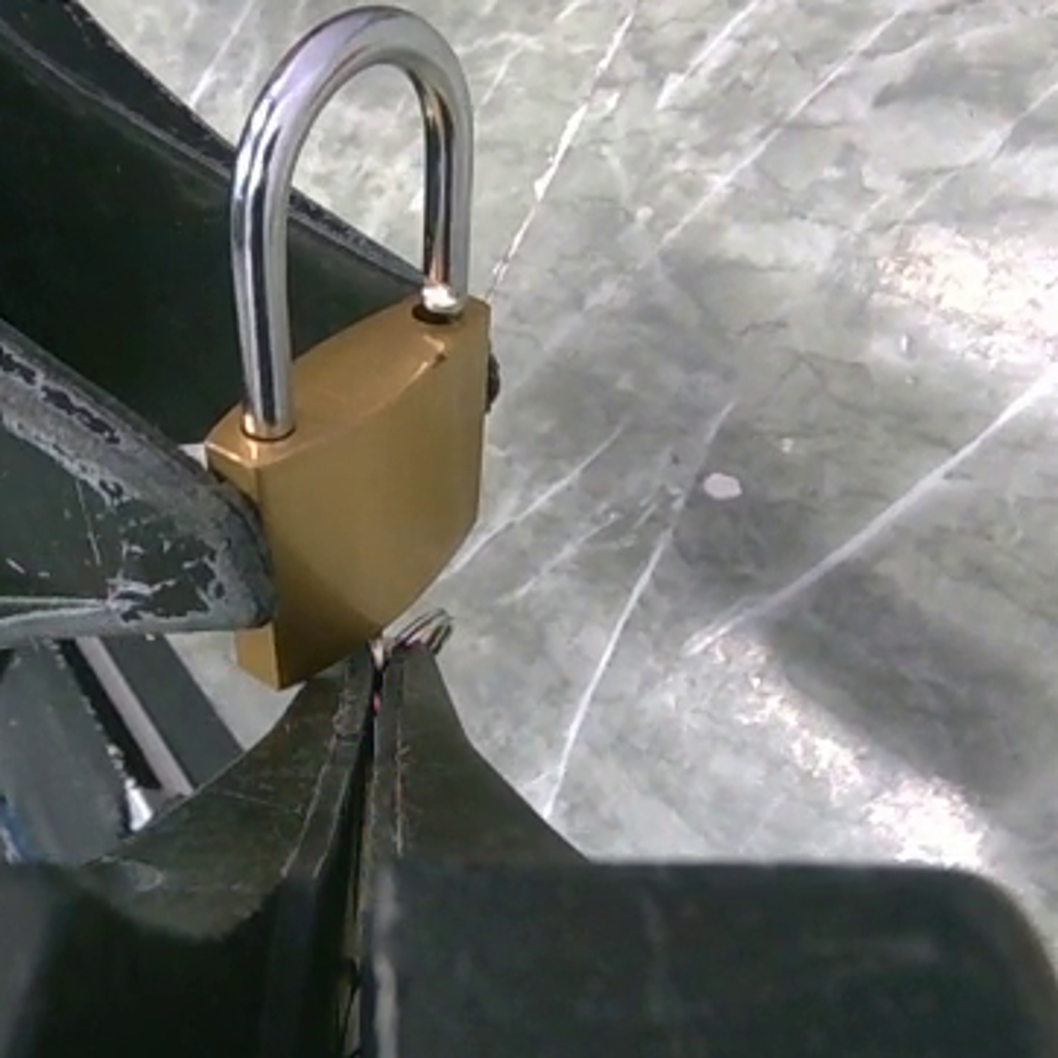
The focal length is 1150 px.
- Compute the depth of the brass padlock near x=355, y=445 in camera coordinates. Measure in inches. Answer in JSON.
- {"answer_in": 4.4}
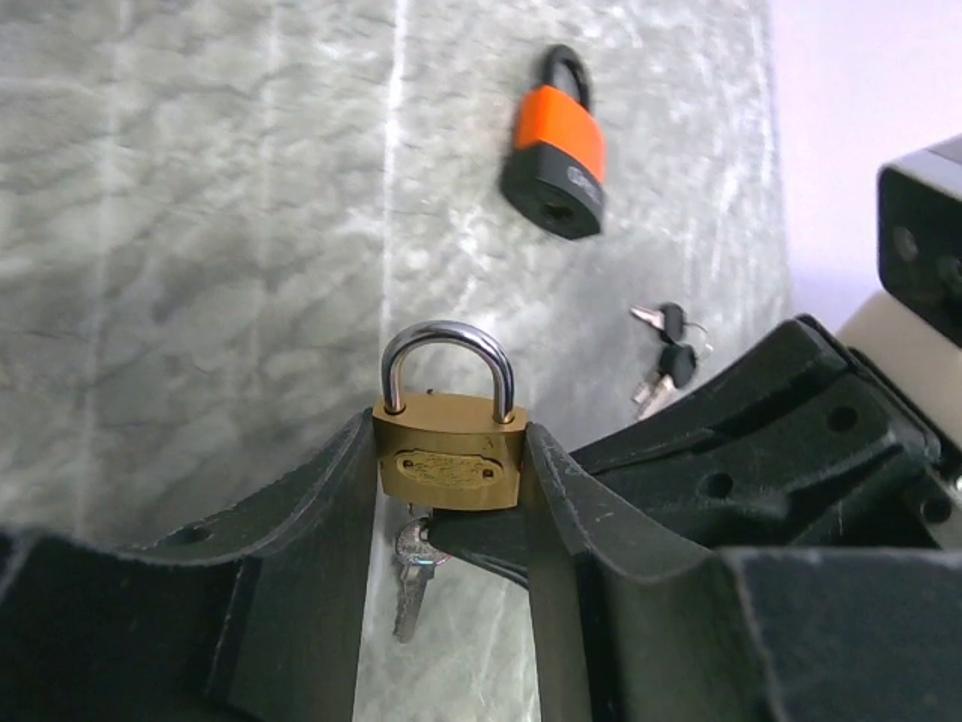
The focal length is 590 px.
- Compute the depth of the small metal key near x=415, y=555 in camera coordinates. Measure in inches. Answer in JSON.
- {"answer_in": 7.0}
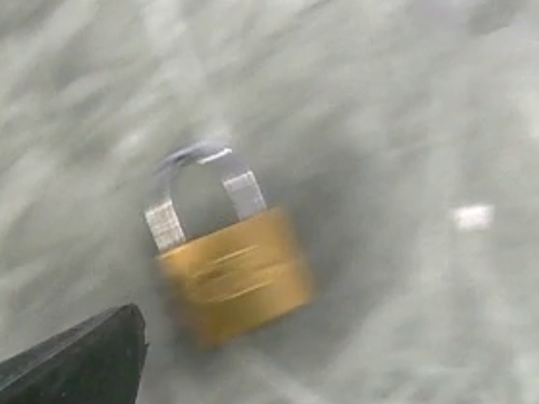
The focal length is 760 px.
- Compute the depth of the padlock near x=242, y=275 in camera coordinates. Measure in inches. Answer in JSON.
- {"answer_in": 8.8}
